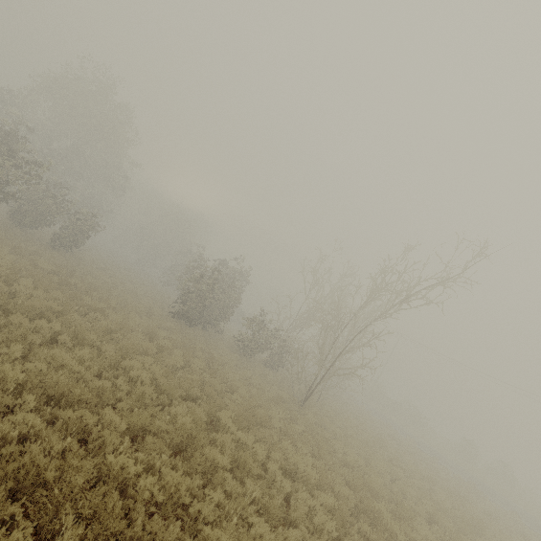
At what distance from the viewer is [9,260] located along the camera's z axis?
41.5 feet

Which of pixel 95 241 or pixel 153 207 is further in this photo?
pixel 153 207

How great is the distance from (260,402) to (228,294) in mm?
14317

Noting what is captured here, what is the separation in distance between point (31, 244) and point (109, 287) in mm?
5957

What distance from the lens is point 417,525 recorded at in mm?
10353

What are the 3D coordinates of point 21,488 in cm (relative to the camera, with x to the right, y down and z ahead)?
(-353, 309, 421)

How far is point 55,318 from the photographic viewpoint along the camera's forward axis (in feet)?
31.9

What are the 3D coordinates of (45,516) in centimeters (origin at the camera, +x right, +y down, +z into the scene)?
(-295, 323, 389)

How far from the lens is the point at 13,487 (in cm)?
394

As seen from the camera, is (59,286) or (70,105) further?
(70,105)

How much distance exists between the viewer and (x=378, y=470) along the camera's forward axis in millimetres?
13987

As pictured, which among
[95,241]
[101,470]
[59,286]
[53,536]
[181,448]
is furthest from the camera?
[95,241]

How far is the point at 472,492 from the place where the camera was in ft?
64.8

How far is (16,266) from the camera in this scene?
12.2 m

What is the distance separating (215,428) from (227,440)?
180 cm

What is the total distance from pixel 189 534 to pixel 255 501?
2.00 meters

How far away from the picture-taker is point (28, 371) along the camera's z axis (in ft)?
20.8

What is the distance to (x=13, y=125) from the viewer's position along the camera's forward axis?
61.5 ft

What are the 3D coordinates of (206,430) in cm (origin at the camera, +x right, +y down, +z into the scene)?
(-188, 468, 883)

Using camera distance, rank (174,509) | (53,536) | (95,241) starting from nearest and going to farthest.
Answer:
(53,536), (174,509), (95,241)

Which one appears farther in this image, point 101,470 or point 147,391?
point 147,391

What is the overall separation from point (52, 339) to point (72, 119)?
29.1 meters
